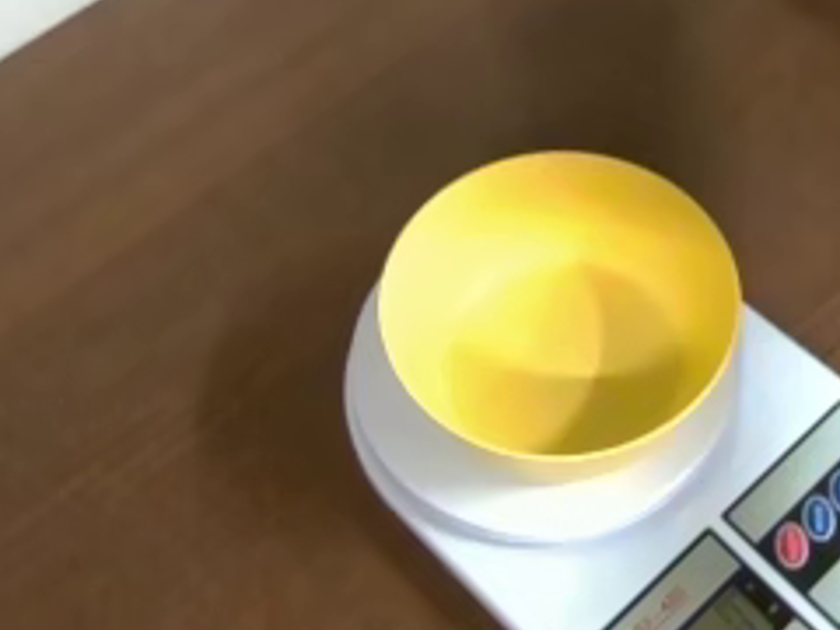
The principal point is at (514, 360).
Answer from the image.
Q: Compute the position of the red button relative to the camera in cm. Axis convention: x right, y down, z forward.
A: 9.8, 6.4, 39.5
